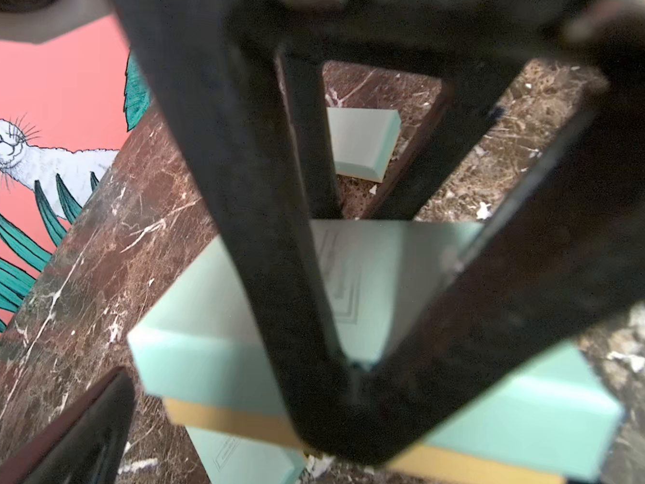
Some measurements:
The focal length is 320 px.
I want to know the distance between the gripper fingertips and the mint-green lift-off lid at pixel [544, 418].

6.5 centimetres.

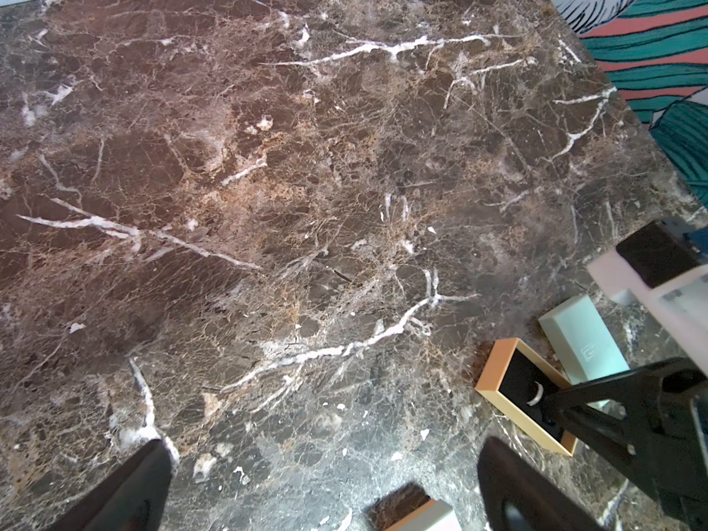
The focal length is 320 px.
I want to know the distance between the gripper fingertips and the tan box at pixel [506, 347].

22.9 centimetres.

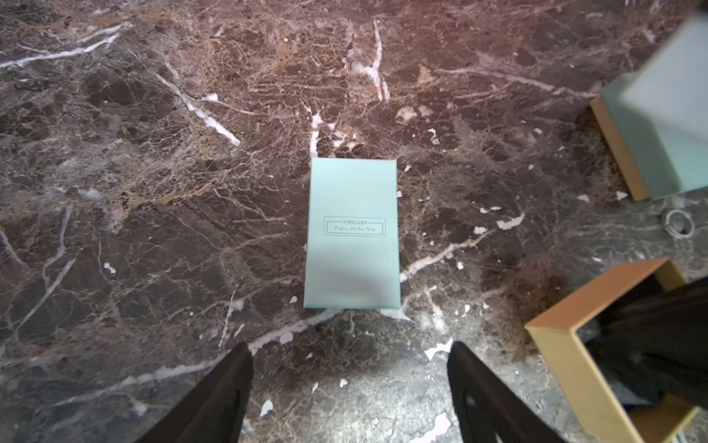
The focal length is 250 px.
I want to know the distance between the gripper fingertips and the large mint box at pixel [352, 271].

4.5 centimetres.

